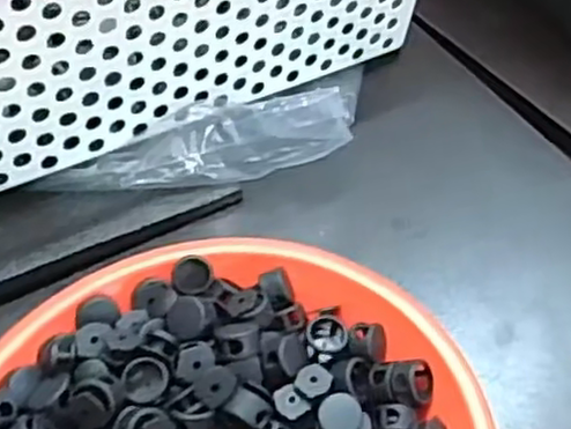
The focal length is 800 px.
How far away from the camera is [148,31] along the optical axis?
0.365 metres

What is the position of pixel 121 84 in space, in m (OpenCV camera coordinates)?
(-0.075, -0.061, 0.379)

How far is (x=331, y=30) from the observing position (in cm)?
43.1

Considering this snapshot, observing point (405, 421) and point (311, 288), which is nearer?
point (405, 421)

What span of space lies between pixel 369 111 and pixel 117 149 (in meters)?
0.138

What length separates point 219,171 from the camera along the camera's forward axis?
404 millimetres

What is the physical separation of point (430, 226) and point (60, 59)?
190 millimetres

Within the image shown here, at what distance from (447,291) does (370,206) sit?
6.3 cm

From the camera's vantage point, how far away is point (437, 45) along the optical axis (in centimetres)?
49.1

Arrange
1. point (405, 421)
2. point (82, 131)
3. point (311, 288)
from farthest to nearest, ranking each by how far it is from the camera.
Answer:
point (82, 131) → point (311, 288) → point (405, 421)

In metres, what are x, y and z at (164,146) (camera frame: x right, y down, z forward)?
(-0.057, -0.034, 0.395)

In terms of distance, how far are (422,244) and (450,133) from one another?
7.8 centimetres

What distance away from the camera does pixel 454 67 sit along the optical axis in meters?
0.479

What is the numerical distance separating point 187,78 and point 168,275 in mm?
107

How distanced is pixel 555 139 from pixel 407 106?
8.7 centimetres

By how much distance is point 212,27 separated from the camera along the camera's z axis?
0.383 m

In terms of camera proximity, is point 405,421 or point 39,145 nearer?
point 405,421

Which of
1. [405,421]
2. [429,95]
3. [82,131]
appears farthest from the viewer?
[429,95]

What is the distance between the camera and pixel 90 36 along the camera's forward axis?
34.9 centimetres

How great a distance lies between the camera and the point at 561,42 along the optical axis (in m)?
0.496

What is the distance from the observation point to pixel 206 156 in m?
0.398

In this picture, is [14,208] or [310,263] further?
[14,208]

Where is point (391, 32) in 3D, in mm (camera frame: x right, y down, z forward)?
(63, -108, 462)
